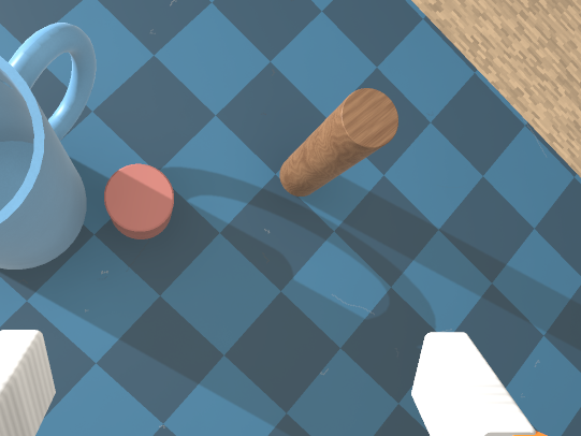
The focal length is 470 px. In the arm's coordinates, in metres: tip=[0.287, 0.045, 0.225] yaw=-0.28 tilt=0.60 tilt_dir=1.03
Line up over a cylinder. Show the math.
Cylinder: pixel (139, 201)
Where the gripper would land, going straight down: (188, 328)
Gap right in the image ≈ -0.027 m
Gap up in the image ≈ 0.060 m
Image right, in the arm's axes = (cos(yaw), sin(yaw)) = (cos(-0.28), sin(-0.28)) = (0.961, -0.276)
Image up, in the arm's axes = (-sin(yaw), cos(yaw)) = (0.276, 0.961)
Move = gap right · image right + gap up · image up = -0.027 · (0.961, -0.276) + 0.060 · (0.276, 0.961) = (-0.009, 0.065) m
Target = tip + move = (0.287, 0.045) + (-0.009, 0.065) = (0.278, 0.110) m
Distance to move = √((-0.009)² + 0.065²) = 0.066 m
Lined up before the move (within 0.02 m)? 0.066 ≥ 0.02, so no
